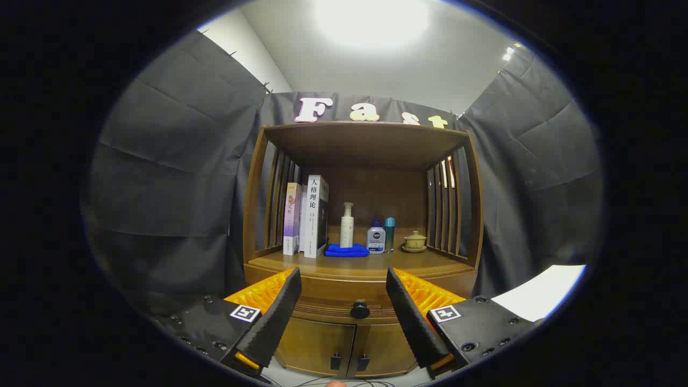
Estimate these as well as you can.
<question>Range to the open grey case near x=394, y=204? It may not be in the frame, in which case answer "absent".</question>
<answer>absent</answer>
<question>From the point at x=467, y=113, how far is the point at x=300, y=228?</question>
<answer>Around 189.4 centimeters, point to point.</answer>
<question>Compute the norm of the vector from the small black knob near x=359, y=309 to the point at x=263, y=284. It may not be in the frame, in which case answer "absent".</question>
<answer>My estimate is 25.1 centimeters.</answer>
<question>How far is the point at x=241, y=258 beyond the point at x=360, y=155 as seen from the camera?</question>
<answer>Something like 21.0 centimeters.</answer>
